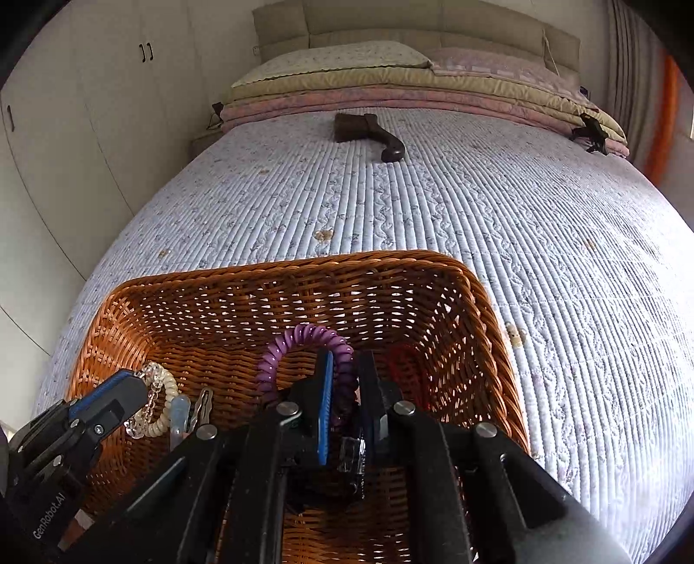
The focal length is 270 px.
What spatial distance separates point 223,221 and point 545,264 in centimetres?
39.2

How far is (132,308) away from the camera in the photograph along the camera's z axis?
0.577 feet

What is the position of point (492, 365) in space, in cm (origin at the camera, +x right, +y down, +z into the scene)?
(6.7, 3.4, 10.4)

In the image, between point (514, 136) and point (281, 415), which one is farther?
point (514, 136)

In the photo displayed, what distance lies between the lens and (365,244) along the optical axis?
10.32 inches

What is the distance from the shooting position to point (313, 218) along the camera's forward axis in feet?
0.99

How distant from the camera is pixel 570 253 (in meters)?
0.23

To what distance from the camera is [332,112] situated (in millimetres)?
697

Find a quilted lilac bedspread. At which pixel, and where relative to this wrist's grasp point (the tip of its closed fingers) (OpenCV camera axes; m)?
(433, 195), offset (0.112, -0.156, 0.186)

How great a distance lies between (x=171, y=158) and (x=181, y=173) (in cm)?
95.6

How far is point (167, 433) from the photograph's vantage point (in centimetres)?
13.3

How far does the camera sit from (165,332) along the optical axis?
7.44 inches

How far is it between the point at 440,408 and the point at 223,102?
111.0 cm

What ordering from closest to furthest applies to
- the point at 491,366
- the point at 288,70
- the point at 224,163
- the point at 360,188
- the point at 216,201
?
the point at 491,366
the point at 360,188
the point at 216,201
the point at 224,163
the point at 288,70

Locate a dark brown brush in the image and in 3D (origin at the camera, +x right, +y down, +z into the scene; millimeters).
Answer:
[369,129], at (48, -327, 478)

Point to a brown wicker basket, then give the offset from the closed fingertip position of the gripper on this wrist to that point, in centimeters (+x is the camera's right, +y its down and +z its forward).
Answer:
(477, 315), offset (6.5, -2.3, -0.7)

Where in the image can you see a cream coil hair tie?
(167, 411)

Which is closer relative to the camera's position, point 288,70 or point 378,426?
point 378,426

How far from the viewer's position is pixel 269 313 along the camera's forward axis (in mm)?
171

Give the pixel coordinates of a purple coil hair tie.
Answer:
(303, 341)

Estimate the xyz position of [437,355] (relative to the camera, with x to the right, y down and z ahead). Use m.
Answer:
(0.055, 0.041, 0.152)

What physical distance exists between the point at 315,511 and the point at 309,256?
0.711 feet
